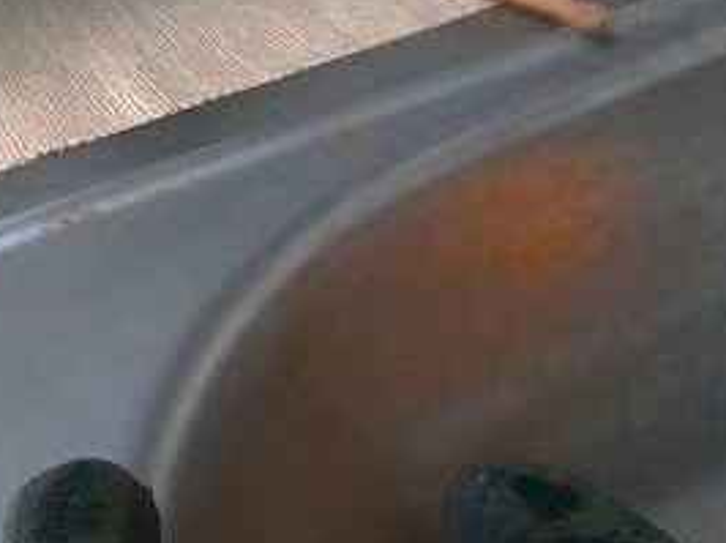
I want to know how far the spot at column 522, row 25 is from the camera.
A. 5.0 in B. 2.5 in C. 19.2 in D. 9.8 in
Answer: D. 9.8 in
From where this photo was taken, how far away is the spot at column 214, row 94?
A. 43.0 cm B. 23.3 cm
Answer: B. 23.3 cm
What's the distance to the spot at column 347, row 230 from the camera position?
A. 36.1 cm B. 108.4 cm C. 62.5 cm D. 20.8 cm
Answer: D. 20.8 cm
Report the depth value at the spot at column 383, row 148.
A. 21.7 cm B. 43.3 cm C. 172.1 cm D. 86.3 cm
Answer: A. 21.7 cm
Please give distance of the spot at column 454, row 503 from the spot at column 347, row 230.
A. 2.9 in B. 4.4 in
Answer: B. 4.4 in
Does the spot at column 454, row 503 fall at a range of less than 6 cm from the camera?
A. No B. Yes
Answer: A. No
